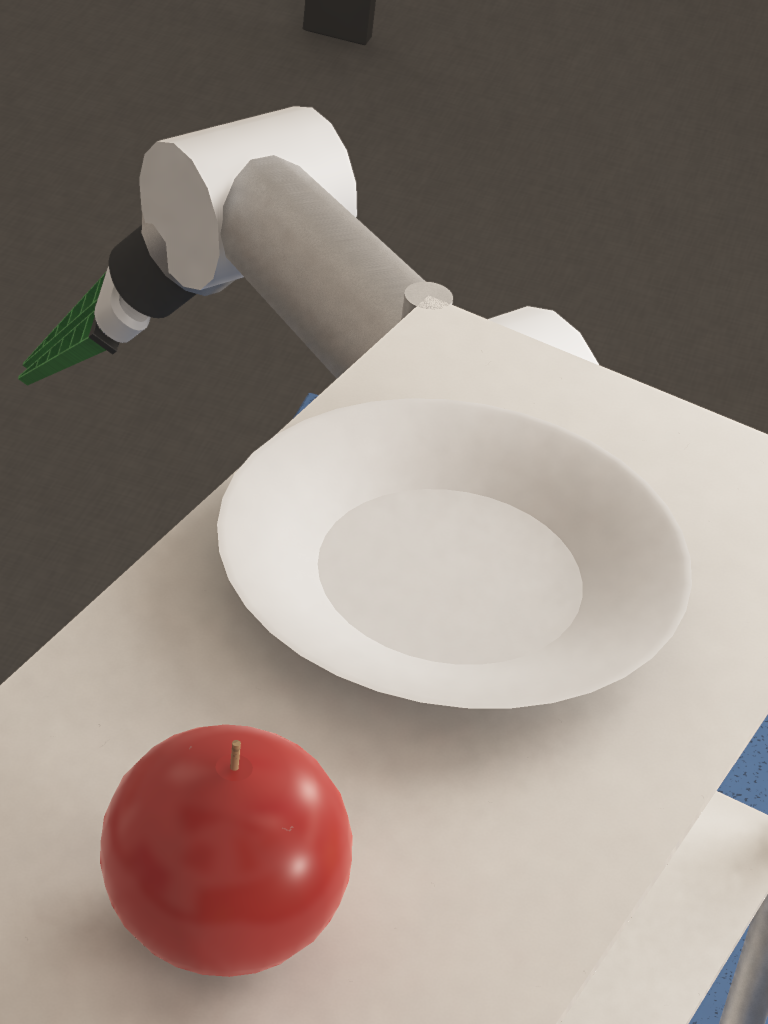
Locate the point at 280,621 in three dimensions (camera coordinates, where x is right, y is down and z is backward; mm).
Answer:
(-36, 38, -809)

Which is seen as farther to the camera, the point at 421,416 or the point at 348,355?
the point at 348,355

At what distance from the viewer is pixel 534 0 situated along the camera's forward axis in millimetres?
4441

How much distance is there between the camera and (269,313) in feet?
11.579

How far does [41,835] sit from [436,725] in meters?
0.144

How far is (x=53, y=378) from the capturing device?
3343 millimetres

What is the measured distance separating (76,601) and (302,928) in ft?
7.644

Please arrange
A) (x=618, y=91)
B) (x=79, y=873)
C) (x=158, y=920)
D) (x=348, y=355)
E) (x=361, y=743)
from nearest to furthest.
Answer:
(x=158, y=920) → (x=79, y=873) → (x=361, y=743) → (x=348, y=355) → (x=618, y=91)

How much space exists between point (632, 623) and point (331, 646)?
111 mm

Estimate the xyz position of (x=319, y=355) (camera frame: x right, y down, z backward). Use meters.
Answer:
(-0.039, -0.096, -1.412)

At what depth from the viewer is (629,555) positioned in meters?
0.866

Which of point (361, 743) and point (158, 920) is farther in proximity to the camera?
point (361, 743)

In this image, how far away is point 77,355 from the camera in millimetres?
1719

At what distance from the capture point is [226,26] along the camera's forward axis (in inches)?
166.45

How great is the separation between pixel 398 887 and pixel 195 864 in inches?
3.95

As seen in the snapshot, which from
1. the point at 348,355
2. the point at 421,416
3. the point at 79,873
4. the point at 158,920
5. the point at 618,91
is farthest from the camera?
the point at 618,91

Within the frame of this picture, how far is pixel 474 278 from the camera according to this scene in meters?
3.665

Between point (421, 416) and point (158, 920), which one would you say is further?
point (421, 416)

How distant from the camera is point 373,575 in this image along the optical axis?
854 millimetres

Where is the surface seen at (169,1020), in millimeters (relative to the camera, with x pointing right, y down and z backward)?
(-64, 152, -692)

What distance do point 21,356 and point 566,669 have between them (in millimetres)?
2647

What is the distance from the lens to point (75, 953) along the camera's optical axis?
2.322 ft

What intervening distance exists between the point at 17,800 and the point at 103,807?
28 millimetres
